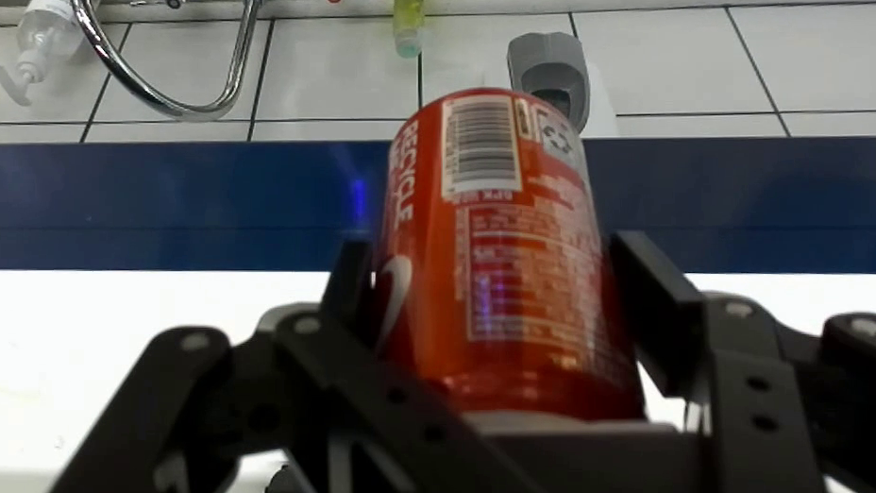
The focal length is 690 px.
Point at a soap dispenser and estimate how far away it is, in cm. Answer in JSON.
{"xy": [549, 66], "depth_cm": 69.0}
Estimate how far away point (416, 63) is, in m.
0.891
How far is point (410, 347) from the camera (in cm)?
13.1
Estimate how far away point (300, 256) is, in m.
0.280
